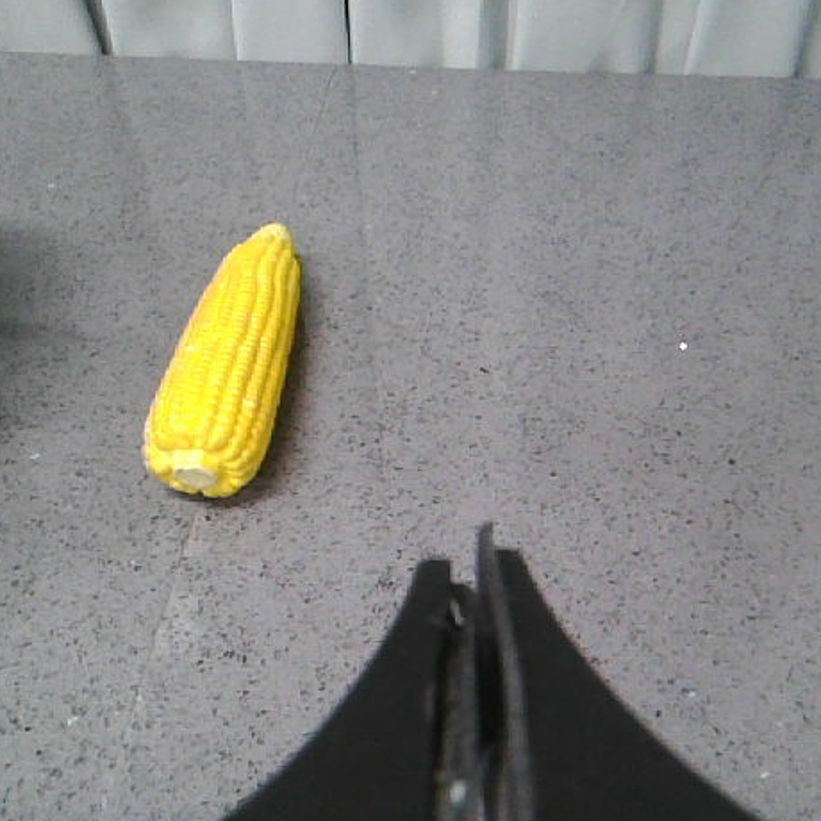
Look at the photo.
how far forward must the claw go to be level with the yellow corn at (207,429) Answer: 22.8 cm
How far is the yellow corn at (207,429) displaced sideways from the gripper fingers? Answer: 10.5 cm to the left
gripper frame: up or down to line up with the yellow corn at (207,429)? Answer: down
